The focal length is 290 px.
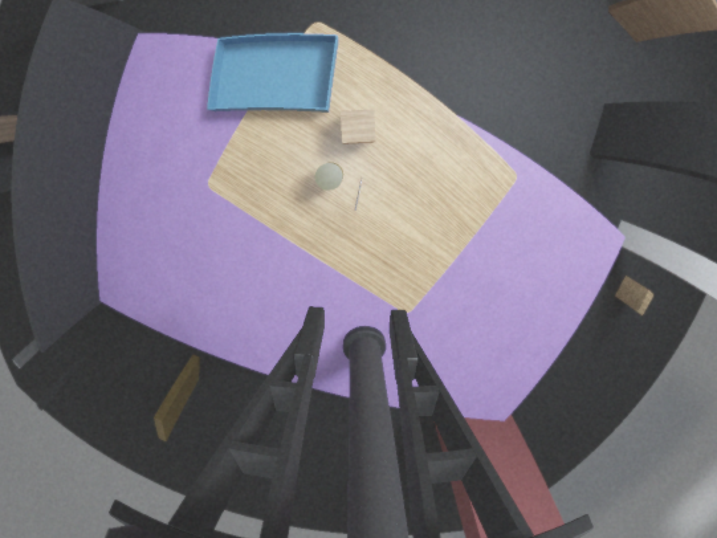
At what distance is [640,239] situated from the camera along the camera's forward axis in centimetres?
112.2

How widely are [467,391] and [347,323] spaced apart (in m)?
0.383

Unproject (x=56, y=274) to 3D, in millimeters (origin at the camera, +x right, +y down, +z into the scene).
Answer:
(-635, 14, 363)

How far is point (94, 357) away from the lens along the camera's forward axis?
1617 mm

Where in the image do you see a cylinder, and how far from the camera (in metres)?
(329, 176), 0.412 metres

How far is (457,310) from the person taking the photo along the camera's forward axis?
1.872 feet

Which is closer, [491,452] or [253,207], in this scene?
[253,207]

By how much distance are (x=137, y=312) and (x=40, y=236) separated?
1.024 feet

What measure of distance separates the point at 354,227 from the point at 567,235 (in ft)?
1.530

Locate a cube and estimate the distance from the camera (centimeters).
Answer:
(358,126), 38.8 centimeters

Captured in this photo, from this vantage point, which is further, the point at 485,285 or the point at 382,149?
the point at 485,285

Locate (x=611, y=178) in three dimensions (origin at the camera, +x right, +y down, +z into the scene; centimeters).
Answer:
(152.8, -54.9, 119.8)

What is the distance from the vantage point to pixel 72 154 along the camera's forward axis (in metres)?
0.321

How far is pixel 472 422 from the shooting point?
146.5 cm

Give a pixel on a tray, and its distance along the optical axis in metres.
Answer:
(273, 72), 0.386 metres

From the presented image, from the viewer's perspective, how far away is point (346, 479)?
2.178 metres

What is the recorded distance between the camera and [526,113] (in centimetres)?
108.9

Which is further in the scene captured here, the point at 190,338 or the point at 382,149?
the point at 190,338

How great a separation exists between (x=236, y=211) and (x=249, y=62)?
268 millimetres

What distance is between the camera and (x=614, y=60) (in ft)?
2.955
